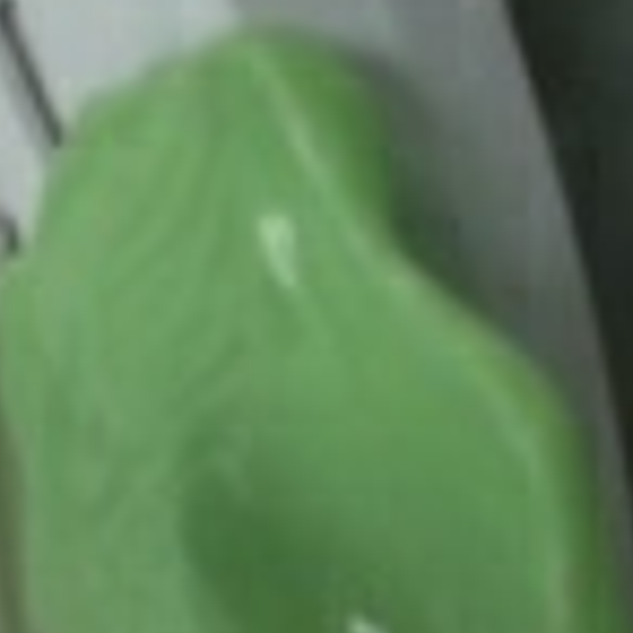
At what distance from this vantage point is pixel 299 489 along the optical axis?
70 mm

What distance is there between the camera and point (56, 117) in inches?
4.12

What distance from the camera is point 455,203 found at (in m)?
0.077

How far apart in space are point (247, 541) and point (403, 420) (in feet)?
0.063

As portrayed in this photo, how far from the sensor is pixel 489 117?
7.8cm

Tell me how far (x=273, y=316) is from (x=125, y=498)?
0.026 meters

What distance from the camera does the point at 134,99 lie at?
0.079 m

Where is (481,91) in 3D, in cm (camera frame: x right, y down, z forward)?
(1.0, -1.3, 7.8)

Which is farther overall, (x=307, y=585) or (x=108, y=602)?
(x=108, y=602)

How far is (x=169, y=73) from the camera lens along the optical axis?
0.075 metres

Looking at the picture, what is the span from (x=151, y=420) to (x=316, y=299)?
22mm

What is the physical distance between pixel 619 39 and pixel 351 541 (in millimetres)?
113

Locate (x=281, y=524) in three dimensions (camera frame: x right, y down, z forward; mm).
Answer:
(-2, 12, 72)

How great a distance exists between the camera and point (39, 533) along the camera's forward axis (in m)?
0.106

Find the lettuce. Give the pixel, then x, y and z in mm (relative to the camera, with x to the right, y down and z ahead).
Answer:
(333, 524), at (1, 11, 68)

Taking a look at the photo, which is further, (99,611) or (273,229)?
(99,611)

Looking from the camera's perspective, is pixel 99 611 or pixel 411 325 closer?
pixel 411 325

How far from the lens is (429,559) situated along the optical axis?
0.200 ft
